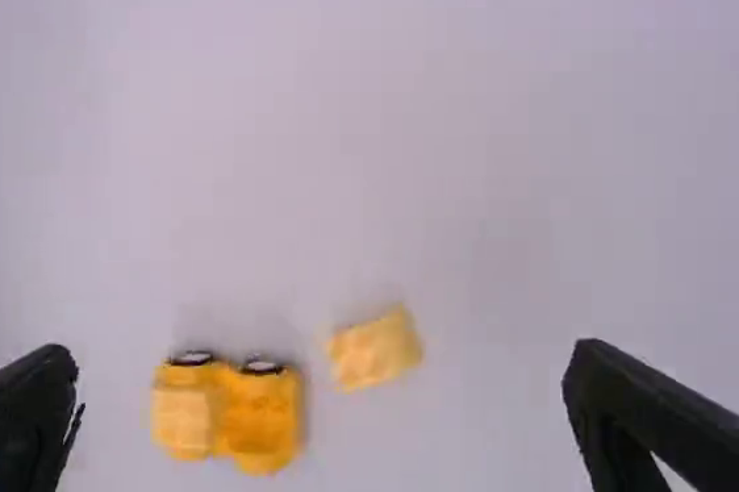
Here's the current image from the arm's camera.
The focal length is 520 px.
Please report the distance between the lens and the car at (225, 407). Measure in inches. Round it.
12 in.
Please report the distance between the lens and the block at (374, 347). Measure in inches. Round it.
11 in.
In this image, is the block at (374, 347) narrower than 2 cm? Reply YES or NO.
NO.
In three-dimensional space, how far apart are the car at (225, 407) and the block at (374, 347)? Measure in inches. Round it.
4 in.
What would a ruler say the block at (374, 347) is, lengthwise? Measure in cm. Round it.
5 cm.
